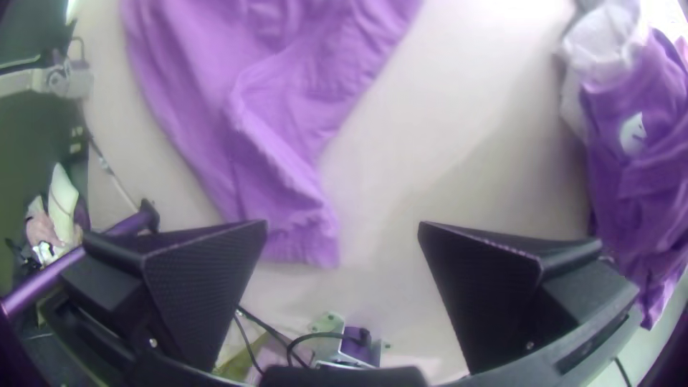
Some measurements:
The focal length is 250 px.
> How far from the camera would you say the surface at (x=417, y=307) is?
A) 108mm
B) 70mm
C) 167mm
D) 259mm
D) 259mm
> Give the 3D distance separating the surface at (x=530, y=71) and the surface at (x=156, y=69).
A) 90mm
B) 194mm
C) 419mm
D) 906mm
C) 419mm
> What's the distance to the surface at (x=292, y=363) from the camera position?
A) 457mm
B) 317mm
B) 317mm
> How far off is the surface at (x=530, y=71) from whoever took this picture?
A) 360mm
B) 91mm
C) 181mm
D) 46mm
C) 181mm
